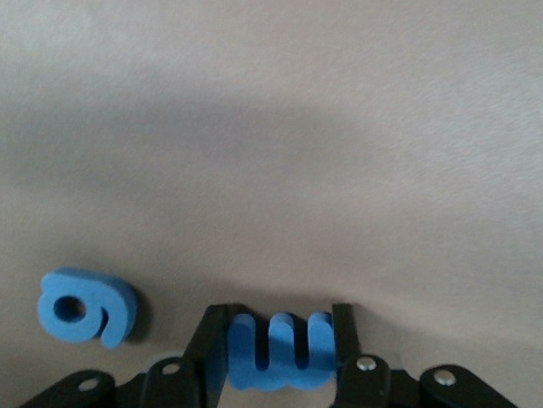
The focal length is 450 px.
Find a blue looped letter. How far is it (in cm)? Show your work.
Position in the image: (86, 306)
Edge pixels: (37, 300), (135, 315)
Apparent size = √((135 - 37)² + (315 - 300)²) = 99 px
Real size ≈ 3.4 cm
Depth = focal length × real size / apparent size = 450 × 3.4 / 99 = 15.5 cm
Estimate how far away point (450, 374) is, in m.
0.11
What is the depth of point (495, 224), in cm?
15.2
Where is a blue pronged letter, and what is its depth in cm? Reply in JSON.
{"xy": [279, 352], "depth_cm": 14.5}
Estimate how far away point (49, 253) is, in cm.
16.1
